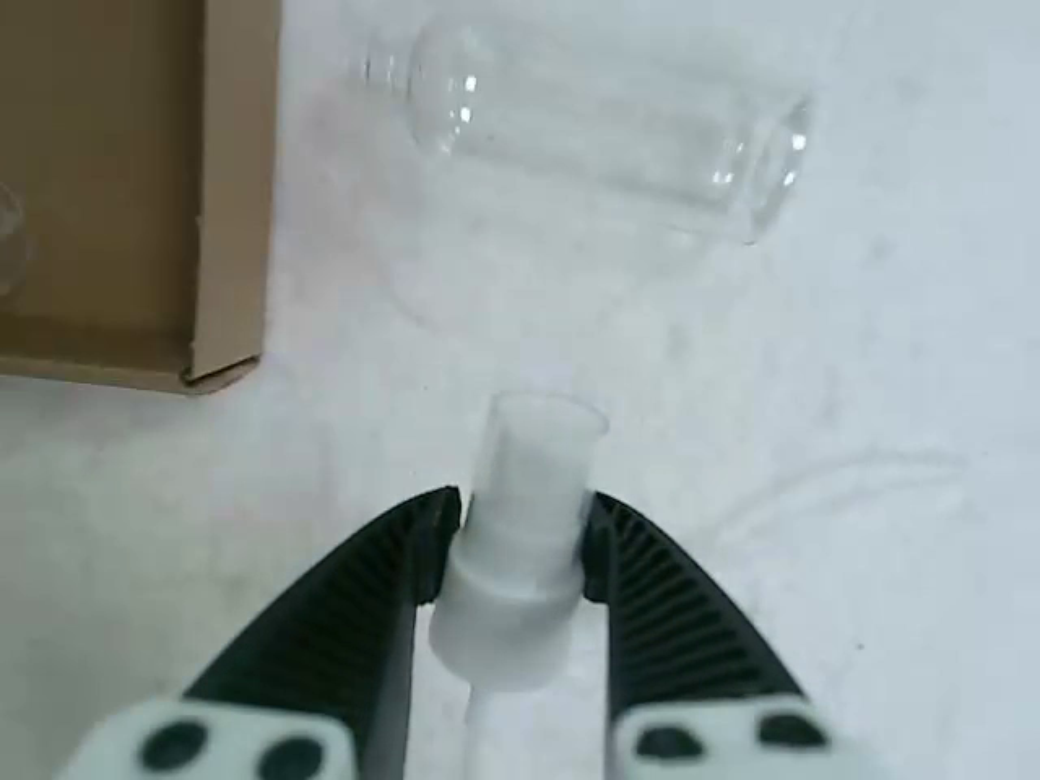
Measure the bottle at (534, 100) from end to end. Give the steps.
True span ~ 12.8 cm
Edge pixels: (359, 52), (796, 173)
Span in the image = sqrt((796 - 359)**2 + (173 - 52)**2) = 453 px
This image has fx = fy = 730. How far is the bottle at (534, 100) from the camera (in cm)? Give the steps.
Depth = focal length * true span / span in the image = 730 * 12.8 / 453 = 20.6 cm
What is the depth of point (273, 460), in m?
0.231
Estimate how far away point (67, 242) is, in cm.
21.5
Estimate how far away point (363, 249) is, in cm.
21.6
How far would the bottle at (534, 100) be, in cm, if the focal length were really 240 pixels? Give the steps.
Depth = focal length * true span / span in the image = 240 * 12.8 / 453 = 6.8 cm
